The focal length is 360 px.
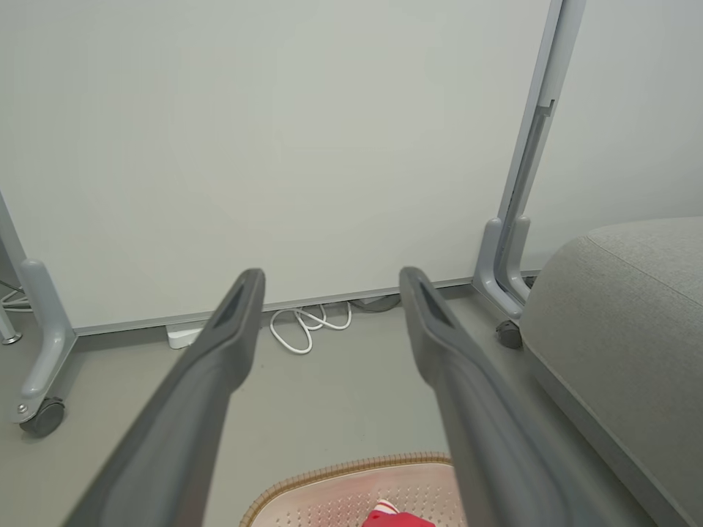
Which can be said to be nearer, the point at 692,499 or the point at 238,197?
the point at 692,499

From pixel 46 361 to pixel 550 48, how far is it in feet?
3.678

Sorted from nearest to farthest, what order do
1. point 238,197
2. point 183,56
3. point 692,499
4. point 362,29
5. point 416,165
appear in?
1. point 692,499
2. point 183,56
3. point 362,29
4. point 238,197
5. point 416,165

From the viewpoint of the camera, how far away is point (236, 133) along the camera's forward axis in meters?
0.602

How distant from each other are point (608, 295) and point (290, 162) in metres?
0.547

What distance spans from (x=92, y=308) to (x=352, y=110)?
0.639 meters

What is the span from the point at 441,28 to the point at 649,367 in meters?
0.599

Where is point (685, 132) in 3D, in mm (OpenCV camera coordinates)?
(829, -326, 861)

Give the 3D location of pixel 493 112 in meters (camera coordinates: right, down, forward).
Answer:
(0.284, -0.303, 0.708)

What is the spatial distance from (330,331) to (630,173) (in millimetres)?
841

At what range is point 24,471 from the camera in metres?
0.537

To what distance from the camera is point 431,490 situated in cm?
45.2

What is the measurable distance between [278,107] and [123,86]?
238 millimetres

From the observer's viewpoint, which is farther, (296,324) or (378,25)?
(296,324)

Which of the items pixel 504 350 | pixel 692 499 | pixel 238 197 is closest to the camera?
pixel 692 499

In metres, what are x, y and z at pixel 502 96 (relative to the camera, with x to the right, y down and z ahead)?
(0.299, -0.330, 0.696)

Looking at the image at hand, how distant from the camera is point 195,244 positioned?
26.96 inches

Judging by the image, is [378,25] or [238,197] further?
[238,197]

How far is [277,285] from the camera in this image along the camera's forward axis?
782 millimetres

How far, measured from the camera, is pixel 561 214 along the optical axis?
89.9cm

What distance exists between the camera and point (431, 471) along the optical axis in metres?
0.442

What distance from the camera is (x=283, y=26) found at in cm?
53.8

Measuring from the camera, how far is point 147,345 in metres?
0.784
